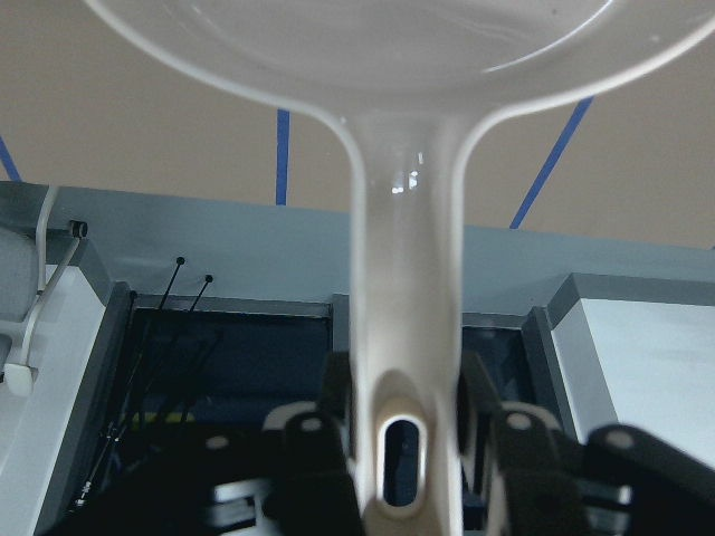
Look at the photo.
(1) What distance separates point (686,460) from the camera?
Solution: 9.5 cm
(2) What distance separates point (46,466) from the camera?
Solution: 120.4 cm
(3) What distance separates point (651,488) from the camera?
Solution: 9.4 cm
(4) What distance separates point (632,346) from the camera?
Solution: 150.3 cm
(5) What distance separates point (1,101) from the camera?
Solution: 39.3 cm
(6) What distance separates point (421,178) from the camera?
Solution: 14.5 cm
(7) From point (632,346), how far is point (1,101)?
Solution: 157.8 cm
(8) What's the range from the camera to point (101,410)?
Solution: 141.2 cm
